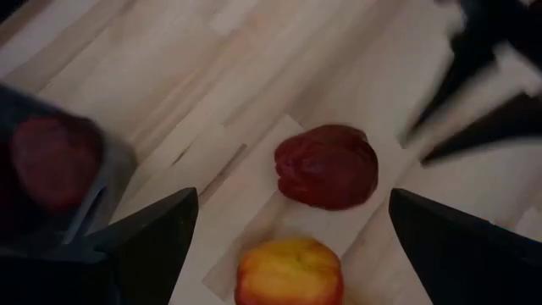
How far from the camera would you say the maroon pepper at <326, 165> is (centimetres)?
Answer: Approximately 20.9 centimetres.
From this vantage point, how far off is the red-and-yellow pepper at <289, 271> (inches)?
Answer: I'd estimate 8.0 inches.
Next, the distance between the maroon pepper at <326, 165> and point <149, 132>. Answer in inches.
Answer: Looks like 6.6 inches.
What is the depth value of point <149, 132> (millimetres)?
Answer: It's about 258 millimetres away.
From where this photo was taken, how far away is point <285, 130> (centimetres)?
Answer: It's about 27.5 centimetres away.
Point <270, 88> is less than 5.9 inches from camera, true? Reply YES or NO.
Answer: NO
